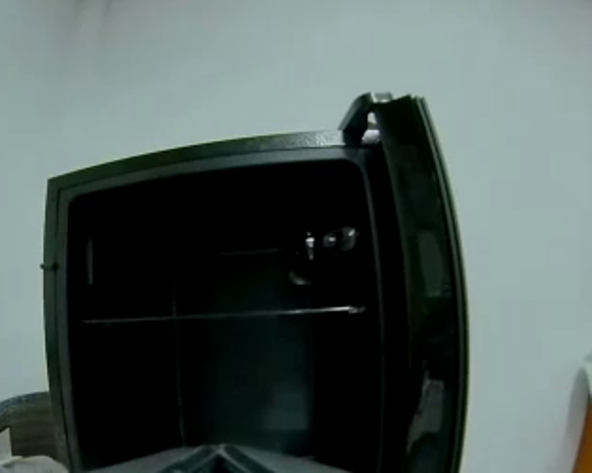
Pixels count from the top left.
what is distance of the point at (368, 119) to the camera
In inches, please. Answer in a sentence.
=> From the viewpoint of this photo, the point at (368, 119) is 11.1 inches away.
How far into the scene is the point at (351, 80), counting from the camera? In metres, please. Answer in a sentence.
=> The point at (351, 80) appears at a camera distance of 0.935 metres.
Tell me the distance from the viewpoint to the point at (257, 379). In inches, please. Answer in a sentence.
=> Measured from the camera, the point at (257, 379) is 19.3 inches away.
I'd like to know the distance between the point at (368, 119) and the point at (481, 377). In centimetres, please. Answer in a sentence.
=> As the crow flies, the point at (368, 119) to the point at (481, 377) is 78.7 centimetres.
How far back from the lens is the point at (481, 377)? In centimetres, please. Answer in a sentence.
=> The point at (481, 377) is at a depth of 70.4 centimetres.
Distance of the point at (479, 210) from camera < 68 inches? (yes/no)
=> yes
